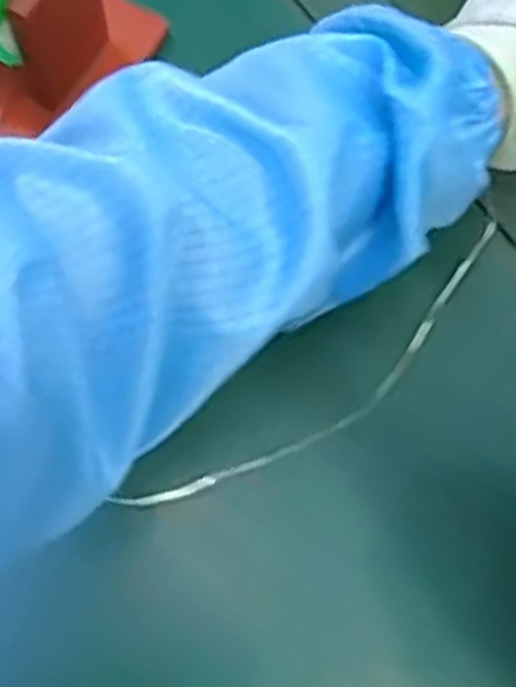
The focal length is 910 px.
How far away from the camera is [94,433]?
0.292 m

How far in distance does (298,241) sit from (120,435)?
0.284 feet

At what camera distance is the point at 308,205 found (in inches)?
11.76

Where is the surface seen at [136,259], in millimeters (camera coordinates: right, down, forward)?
(-37, -26, 275)

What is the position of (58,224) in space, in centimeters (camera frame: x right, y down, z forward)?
(-6.1, -3.7, 27.2)

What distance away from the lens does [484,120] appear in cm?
34.1

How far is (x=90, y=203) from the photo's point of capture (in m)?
0.273

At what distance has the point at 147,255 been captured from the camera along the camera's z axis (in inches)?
10.88

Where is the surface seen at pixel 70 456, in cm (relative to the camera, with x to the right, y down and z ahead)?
(-5.9, 3.5, 28.8)

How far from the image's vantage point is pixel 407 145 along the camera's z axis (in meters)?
0.311

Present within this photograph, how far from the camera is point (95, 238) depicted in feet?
0.897

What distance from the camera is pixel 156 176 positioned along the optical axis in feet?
0.900

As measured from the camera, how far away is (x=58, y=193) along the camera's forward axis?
0.894ft
